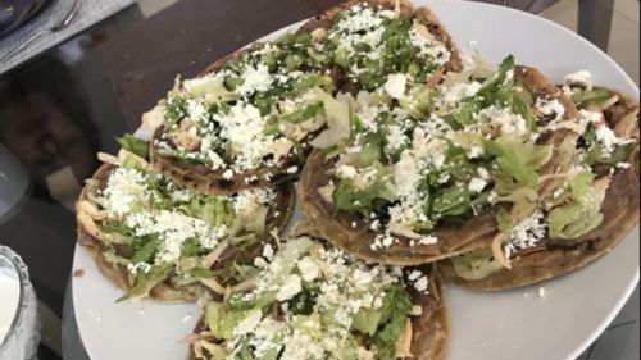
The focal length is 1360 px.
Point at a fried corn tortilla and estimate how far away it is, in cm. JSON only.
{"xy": [445, 233], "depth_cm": 58.7}
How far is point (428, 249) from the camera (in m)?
0.588
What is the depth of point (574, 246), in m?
0.589
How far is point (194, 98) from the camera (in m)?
0.710
